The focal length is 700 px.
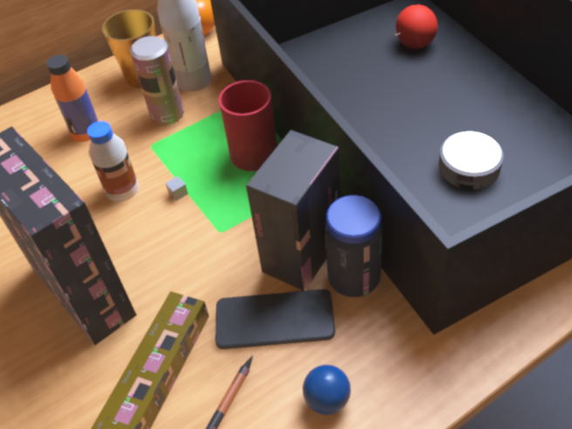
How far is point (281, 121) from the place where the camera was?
1005 millimetres

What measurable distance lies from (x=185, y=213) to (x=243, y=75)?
0.833 feet

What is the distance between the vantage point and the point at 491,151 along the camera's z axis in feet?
3.095

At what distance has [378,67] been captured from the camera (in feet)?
3.700

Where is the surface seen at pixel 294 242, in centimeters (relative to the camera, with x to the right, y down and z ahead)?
(1.0, 3.1, 79.6)

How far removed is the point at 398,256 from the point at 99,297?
346 mm

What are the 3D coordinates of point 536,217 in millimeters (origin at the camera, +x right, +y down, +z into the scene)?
(267, 3, 736)

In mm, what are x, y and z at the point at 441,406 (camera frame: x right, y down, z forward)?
(170, 210, 760)

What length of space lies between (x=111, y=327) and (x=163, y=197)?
21.8 cm

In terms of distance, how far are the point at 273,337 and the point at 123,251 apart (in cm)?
24.7

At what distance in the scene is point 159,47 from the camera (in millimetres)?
989

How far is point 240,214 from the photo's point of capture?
956 millimetres

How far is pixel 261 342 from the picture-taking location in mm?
820

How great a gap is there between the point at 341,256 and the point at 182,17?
1.516ft

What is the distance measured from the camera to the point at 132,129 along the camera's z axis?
1.084 m

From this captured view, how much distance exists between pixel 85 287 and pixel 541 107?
2.314 feet

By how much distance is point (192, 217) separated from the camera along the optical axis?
3.150 feet

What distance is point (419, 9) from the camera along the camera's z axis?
1106mm
